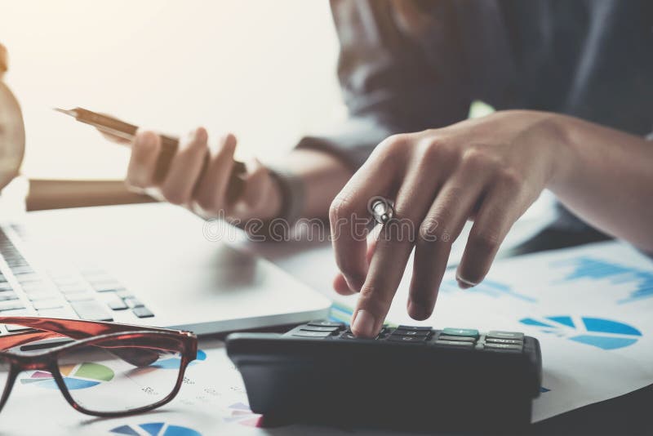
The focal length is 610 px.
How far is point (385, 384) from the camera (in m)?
0.262
